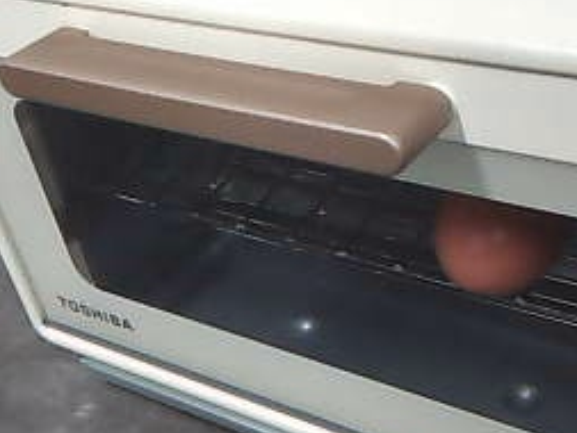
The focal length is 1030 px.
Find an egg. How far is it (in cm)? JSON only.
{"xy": [493, 247], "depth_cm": 29.2}
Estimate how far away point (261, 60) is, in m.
0.27
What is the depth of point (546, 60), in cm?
22.9
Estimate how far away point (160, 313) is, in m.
0.41
